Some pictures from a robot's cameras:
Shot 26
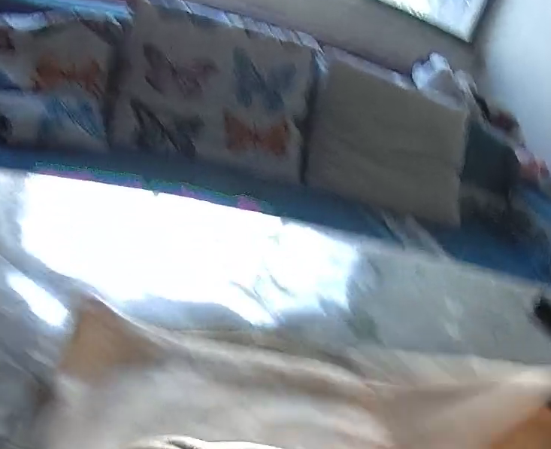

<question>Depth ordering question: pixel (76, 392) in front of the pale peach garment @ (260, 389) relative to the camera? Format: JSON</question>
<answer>{"answer": true}</answer>
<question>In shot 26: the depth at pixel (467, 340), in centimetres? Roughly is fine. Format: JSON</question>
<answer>{"answer_cm": 49}</answer>
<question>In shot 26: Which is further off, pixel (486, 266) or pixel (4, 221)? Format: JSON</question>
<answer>{"answer": "pixel (486, 266)"}</answer>
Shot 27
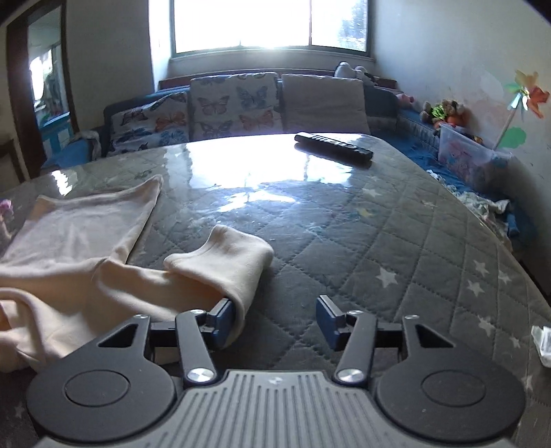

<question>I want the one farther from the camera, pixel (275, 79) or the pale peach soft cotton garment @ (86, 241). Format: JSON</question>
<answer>{"answer": "pixel (275, 79)"}</answer>
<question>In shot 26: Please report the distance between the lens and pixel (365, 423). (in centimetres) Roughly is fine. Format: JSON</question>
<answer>{"answer_cm": 33}</answer>
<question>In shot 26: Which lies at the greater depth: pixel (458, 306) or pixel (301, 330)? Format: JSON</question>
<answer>{"answer": "pixel (458, 306)"}</answer>
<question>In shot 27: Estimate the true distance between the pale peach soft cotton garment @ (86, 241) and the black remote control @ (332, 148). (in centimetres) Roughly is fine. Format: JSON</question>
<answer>{"answer_cm": 44}</answer>
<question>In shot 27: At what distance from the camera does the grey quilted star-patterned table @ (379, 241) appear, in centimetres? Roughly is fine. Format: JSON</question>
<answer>{"answer_cm": 26}</answer>
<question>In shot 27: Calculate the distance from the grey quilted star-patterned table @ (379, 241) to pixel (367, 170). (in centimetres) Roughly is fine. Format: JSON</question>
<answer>{"answer_cm": 20}</answer>
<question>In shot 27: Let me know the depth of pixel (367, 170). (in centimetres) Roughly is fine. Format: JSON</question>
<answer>{"answer_cm": 41}</answer>
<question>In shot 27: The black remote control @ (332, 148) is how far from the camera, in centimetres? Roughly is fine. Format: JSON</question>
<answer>{"answer_cm": 46}</answer>
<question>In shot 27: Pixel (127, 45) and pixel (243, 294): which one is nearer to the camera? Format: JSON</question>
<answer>{"answer": "pixel (243, 294)"}</answer>
